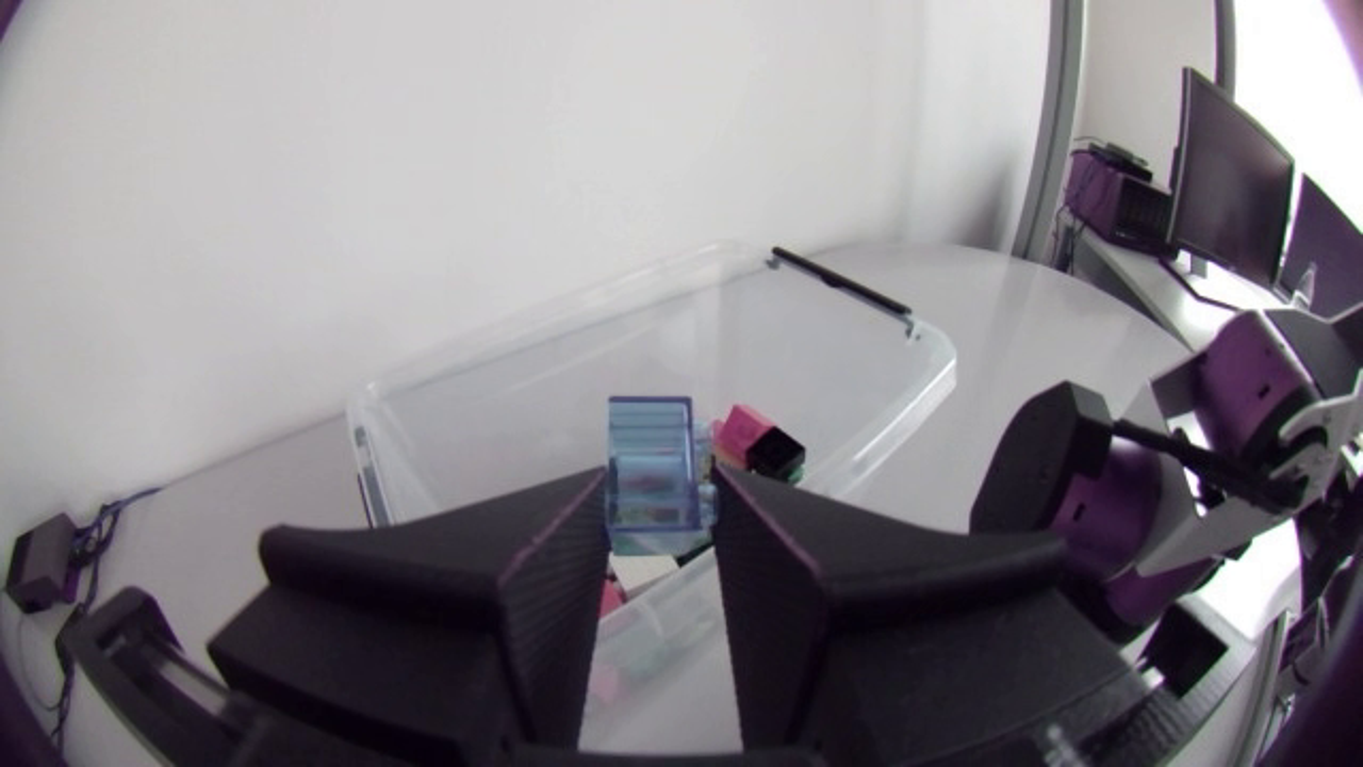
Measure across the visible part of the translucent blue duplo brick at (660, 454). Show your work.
Actual size ≈ 3.6 cm
Edge pixels: (660, 397), (660, 555)
Apparent size = 555 - 397 = 158 px
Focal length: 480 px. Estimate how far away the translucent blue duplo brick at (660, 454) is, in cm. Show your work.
Distance from the camera = focal length × actual size / apparent size = 480 × 3.6 / 158 = 10.9 cm
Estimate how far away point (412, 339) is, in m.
0.480
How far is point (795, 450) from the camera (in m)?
0.330
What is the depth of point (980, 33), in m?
0.709
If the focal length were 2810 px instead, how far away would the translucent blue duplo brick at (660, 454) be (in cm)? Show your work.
Distance from the camera = focal length × actual size / apparent size = 2810 × 3.6 / 158 = 64.0 cm
